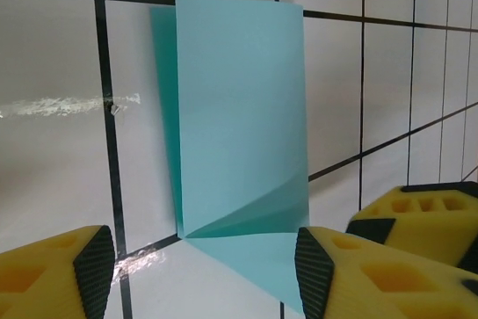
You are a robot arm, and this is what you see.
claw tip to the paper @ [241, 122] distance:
80 mm
